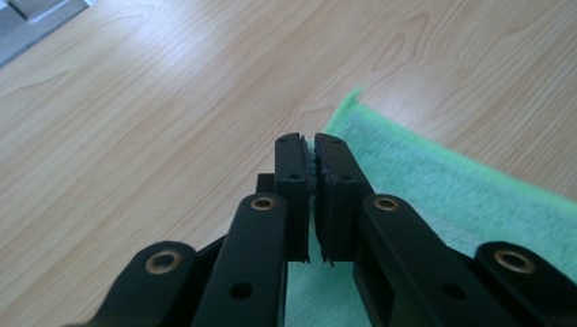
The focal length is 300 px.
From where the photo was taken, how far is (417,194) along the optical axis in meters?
0.16

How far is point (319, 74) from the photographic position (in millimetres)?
192

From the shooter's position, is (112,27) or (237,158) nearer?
(237,158)

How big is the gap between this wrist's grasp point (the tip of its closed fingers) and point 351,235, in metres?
0.03

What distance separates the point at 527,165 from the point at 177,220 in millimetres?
191

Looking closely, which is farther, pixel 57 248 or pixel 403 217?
pixel 57 248

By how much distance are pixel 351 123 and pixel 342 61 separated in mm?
47

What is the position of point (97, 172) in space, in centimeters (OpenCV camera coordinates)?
(-12.0, 0.5, 18.3)

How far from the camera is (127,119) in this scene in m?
0.20

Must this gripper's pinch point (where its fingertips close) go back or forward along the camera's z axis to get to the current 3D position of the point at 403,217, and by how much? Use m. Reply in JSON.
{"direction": "back", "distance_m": 0.038}

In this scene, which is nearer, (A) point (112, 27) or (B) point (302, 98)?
(B) point (302, 98)

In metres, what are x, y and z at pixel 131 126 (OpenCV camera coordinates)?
(-0.104, -0.025, 0.194)

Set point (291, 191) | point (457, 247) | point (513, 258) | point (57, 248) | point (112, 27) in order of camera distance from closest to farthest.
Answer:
1. point (513, 258)
2. point (291, 191)
3. point (457, 247)
4. point (57, 248)
5. point (112, 27)

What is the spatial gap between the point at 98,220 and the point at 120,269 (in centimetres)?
3.4

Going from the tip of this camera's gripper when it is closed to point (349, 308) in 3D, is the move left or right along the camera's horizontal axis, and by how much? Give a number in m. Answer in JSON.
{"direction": "right", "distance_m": 0.018}

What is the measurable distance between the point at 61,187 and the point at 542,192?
0.892 feet

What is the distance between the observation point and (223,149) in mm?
179

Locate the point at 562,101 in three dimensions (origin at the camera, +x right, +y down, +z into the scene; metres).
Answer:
(0.156, -0.035, 0.167)

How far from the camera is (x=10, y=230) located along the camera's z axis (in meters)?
0.17

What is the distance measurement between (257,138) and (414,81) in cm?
10.3

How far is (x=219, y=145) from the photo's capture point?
18.1cm

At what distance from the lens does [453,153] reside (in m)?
0.16

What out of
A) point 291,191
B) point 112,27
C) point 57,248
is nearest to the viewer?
point 291,191

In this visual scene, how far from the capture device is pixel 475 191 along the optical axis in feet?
0.50

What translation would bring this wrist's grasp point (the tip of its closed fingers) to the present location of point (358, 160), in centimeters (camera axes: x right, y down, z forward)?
(2.9, -0.4, 5.4)

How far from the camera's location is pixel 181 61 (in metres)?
0.21

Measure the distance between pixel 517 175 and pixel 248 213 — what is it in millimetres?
153
